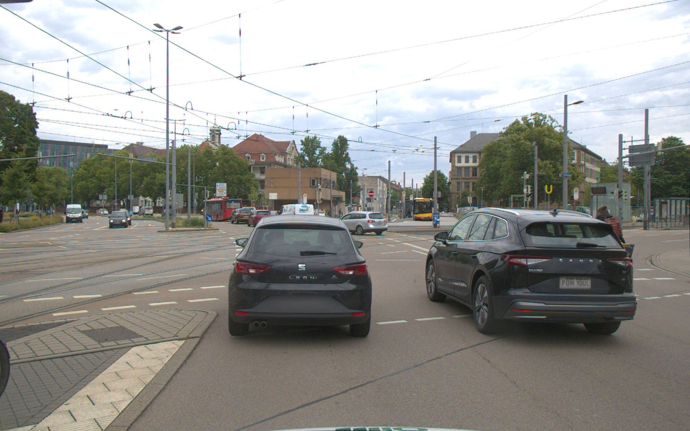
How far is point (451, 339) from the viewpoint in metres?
7.07

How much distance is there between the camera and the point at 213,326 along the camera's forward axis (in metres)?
7.51

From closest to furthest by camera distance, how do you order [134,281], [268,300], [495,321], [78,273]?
[268,300], [495,321], [134,281], [78,273]

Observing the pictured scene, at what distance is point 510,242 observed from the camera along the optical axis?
7223 mm

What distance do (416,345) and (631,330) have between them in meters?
2.77

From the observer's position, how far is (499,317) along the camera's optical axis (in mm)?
7054

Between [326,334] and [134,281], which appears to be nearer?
[326,334]

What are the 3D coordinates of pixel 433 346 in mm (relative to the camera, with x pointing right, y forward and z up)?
(977, 6807, -1499)

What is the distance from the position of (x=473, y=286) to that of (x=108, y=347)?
4.74 metres

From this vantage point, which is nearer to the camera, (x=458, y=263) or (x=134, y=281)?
(x=458, y=263)

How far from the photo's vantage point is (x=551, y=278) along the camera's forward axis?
21.7 ft

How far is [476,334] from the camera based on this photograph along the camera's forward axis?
7512mm

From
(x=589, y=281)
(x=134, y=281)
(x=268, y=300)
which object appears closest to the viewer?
(x=268, y=300)

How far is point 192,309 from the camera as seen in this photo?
875 cm

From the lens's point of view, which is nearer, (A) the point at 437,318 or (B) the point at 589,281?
(B) the point at 589,281

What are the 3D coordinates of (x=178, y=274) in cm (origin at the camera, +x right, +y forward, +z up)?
(-426, 1438, -147)

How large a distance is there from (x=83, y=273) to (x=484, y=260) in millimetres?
10933

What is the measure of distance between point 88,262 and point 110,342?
1231 centimetres

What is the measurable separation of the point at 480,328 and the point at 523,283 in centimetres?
145

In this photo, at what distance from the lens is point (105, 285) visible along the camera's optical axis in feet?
39.6

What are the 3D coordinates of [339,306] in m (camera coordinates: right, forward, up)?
(-0.13, 6.24, -0.97)

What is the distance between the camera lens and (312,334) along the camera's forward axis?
651 centimetres

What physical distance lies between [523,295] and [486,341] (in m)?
0.82
